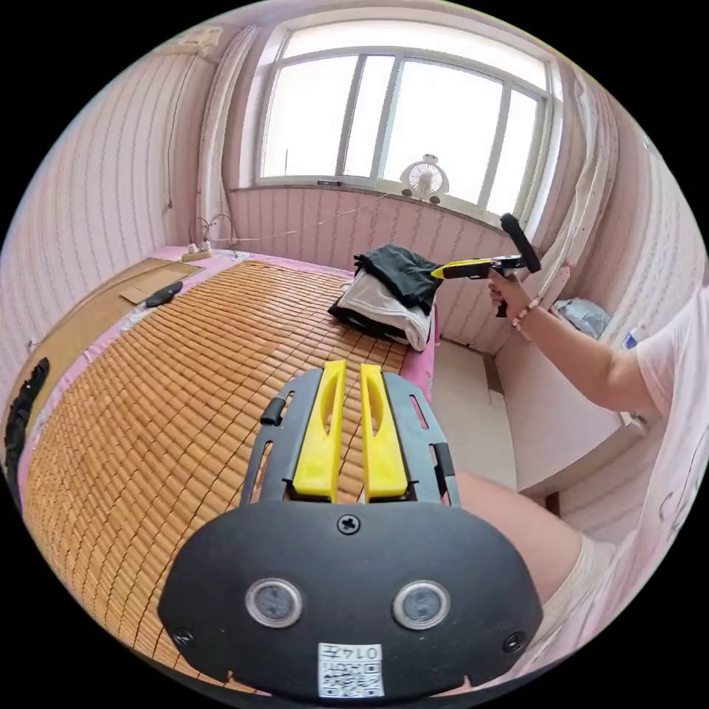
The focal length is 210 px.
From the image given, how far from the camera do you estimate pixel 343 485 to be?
1.023ft

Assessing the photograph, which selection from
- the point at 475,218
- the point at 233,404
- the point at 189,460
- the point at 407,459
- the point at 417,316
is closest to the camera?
the point at 407,459

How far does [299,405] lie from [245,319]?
0.63 meters

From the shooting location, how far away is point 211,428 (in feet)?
1.12

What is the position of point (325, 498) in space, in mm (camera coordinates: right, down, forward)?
(-10, 45, 59)

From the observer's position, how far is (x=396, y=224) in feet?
3.81

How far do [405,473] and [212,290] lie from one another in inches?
37.65

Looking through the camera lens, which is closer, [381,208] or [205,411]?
[205,411]

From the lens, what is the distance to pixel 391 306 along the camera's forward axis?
55.6cm

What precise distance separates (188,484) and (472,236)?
1.64 m

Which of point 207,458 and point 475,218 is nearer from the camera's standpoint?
point 207,458

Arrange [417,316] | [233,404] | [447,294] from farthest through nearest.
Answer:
1. [447,294]
2. [417,316]
3. [233,404]

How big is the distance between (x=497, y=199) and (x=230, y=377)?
183.9 centimetres

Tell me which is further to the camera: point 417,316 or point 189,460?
point 417,316

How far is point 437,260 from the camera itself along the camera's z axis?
1.23m

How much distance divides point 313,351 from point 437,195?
4.193ft

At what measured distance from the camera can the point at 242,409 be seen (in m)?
0.39

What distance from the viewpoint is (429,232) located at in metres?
1.13

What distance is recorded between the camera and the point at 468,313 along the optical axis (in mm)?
1410

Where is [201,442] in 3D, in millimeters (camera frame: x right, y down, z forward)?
(-300, 155, 319)

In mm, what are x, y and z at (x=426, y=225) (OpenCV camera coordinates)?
(441, -859, 1105)

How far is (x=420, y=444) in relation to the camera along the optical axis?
0.07 metres

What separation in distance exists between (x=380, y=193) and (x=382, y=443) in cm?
148.3
